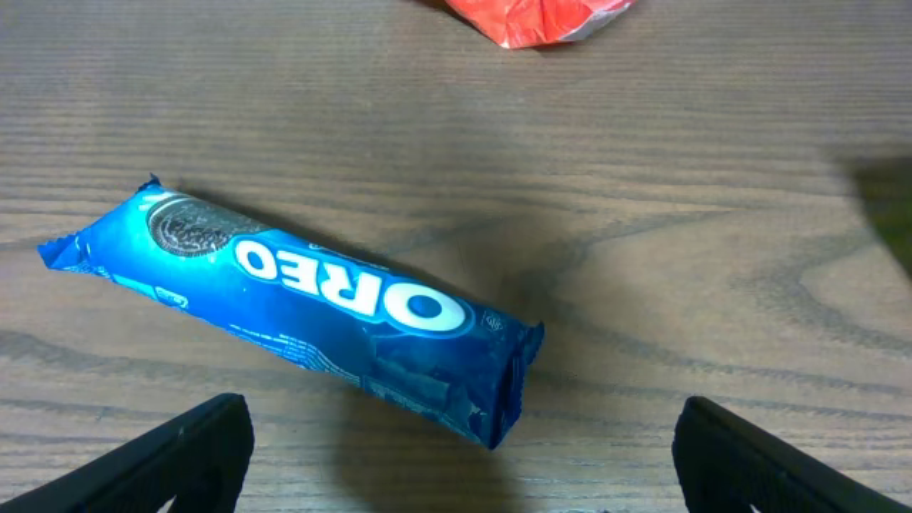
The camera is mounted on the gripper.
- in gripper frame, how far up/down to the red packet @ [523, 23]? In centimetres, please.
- Go 7.6 centimetres up.
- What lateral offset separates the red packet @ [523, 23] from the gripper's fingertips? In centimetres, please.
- 3.4 centimetres to the right, roughly.
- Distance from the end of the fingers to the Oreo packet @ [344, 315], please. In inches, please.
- Roughly 3.1 inches.
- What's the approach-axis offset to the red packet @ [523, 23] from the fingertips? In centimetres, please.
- 19.6 centimetres or so.
